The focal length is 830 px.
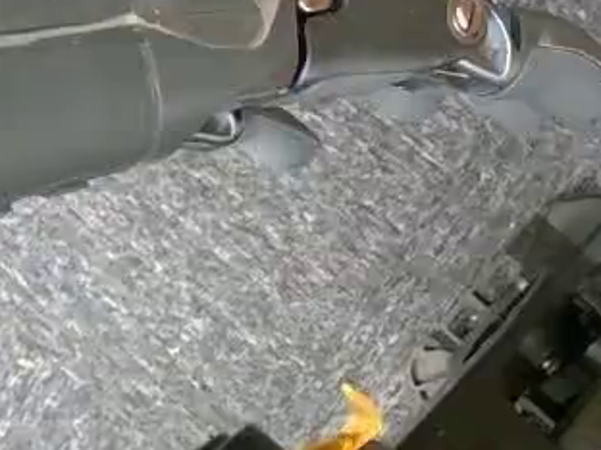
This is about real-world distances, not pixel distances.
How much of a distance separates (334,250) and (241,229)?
0.094 metres

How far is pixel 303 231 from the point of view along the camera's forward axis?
781 mm

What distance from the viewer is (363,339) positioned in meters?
0.775

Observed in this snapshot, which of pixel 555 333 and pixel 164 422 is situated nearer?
pixel 555 333

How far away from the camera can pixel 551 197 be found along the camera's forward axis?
68.9cm

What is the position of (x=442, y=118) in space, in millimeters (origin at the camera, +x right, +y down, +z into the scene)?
(123, -91, 714)

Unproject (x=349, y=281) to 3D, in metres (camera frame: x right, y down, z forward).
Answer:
(0.047, 0.053, 0.771)

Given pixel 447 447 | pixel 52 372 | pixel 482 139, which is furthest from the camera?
pixel 52 372

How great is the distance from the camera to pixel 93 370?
90.1cm

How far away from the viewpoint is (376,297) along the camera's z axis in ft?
2.505

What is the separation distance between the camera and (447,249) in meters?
0.730

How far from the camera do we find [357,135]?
747 millimetres

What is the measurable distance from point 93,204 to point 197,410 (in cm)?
23.2

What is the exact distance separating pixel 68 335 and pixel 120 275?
0.321 feet

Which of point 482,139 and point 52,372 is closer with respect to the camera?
point 482,139

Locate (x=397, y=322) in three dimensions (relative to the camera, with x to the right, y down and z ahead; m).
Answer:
(0.091, 0.090, 0.759)

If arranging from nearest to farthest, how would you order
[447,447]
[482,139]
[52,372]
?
[447,447]
[482,139]
[52,372]

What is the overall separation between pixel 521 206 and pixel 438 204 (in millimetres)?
73

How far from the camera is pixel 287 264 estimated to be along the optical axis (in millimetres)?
793

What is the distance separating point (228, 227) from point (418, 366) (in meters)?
0.225

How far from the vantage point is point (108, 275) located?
0.875 meters

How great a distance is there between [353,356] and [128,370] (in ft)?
0.821
